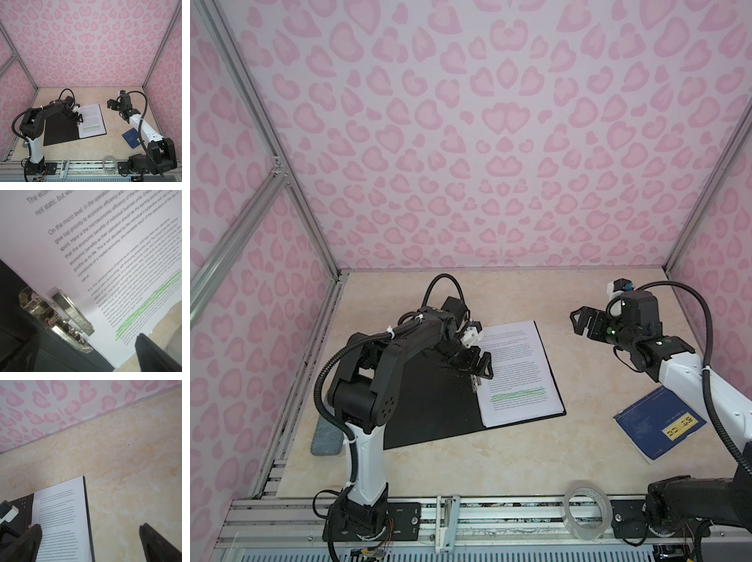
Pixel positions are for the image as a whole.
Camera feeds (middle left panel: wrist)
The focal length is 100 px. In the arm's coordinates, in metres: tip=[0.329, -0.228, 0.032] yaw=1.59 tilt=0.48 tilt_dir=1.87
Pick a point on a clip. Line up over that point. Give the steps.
Clip: pixel (71, 314)
Spot straight below the gripper: (78, 325)
Error right in the image ≈ -0.008 m
Error up in the image ≈ 0.016 m
Image right, in the arm's axes = (cos(yaw), sin(yaw)) = (cos(1.59), sin(1.59)) = (-0.019, 1.000)
Image up, in the arm's axes = (-sin(yaw), cos(yaw)) = (-1.000, -0.019)
Move = error right · image right + error up · image up = -0.008 · (-0.019, 1.000) + 0.016 · (-1.000, -0.019) = (-0.016, -0.008) m
Target = tip + move = (0.329, -0.228) + (-0.016, -0.008) = (0.313, -0.236) m
Distance to move = √((-0.016)² + (-0.008)²) = 0.018 m
Already lined up (within 0.02 m)? 0.018 < 0.02, so yes
